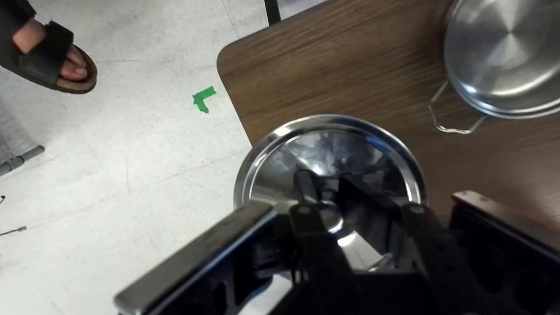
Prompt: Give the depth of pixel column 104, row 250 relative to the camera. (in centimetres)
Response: about 130.3 centimetres

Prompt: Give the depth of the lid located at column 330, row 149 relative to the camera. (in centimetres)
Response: about 17.8 centimetres

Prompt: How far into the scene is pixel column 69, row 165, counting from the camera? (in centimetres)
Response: about 115.6 centimetres

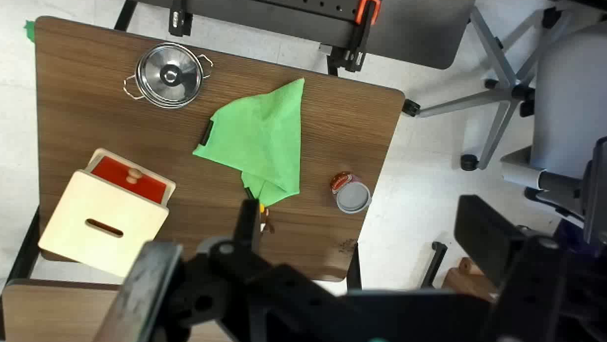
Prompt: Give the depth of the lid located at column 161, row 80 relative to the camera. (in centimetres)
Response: about 55.8 centimetres

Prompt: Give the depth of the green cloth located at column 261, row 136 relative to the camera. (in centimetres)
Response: about 62.3 centimetres

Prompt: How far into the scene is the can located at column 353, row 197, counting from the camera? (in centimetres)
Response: about 68.9 centimetres

